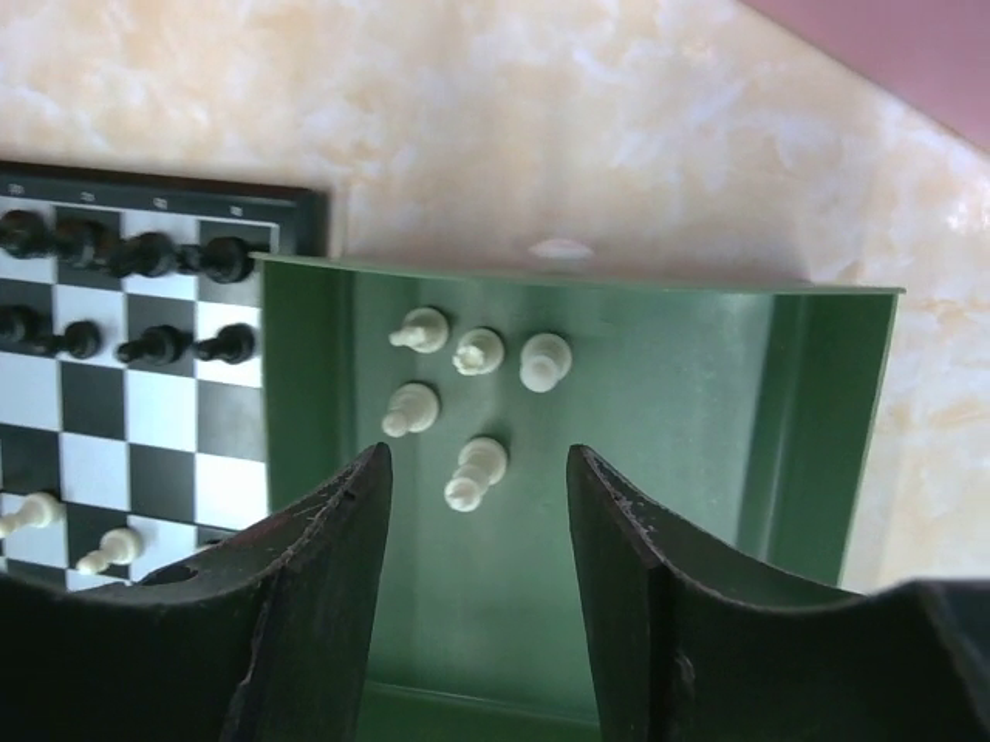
one word, left or right: which side of the black pawn at (160, 347) is the white pawn at (483, 459) on in the picture?
right
Direction in the image for moving the white pawn at (483, 459) to the black pawn at (160, 347)? Answer up or down.
up
